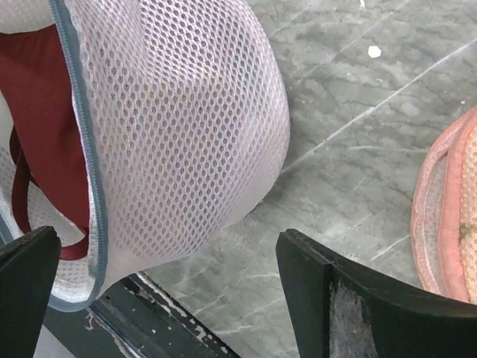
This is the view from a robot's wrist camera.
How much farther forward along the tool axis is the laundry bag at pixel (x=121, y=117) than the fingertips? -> Estimated 3.1 cm.
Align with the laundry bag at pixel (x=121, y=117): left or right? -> It's left for the laundry bag at pixel (x=121, y=117).
